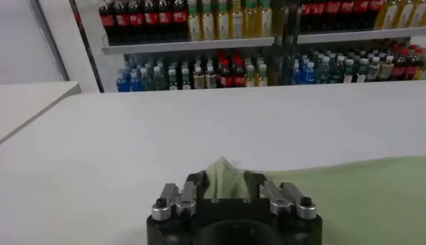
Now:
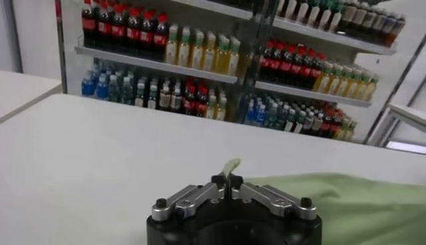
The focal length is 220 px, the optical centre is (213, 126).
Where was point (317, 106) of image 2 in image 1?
[382, 48]
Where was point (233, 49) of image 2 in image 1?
[264, 4]
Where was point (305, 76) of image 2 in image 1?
[361, 12]
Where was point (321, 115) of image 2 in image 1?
[390, 58]
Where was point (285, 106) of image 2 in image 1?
[340, 58]
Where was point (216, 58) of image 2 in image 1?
[246, 21]
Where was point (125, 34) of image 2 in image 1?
[144, 21]
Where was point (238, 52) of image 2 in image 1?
[270, 6]
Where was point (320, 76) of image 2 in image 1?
[383, 6]
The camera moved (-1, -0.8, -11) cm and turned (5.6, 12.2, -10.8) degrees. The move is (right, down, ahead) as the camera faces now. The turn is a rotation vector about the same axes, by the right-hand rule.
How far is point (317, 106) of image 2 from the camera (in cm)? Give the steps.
Match in image 1: (382, 48)
Lens distortion: small
With the camera's turn undone = (382, 48) rotated by (-5.6, -12.2, 10.8) degrees = (322, 103)
Parallax in x = 322 - 317 = 5 px, too small to triangulate
Estimated depth ≈ 163.8 cm
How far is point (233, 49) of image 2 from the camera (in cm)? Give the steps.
Match in image 1: (264, 4)
Lens distortion: small
With the camera's turn undone = (264, 4) rotated by (-5.6, -12.2, 10.8) degrees = (233, 41)
Parallax in y = 41 - 49 = -8 px, too small to triangulate
Estimated depth ≈ 128.2 cm
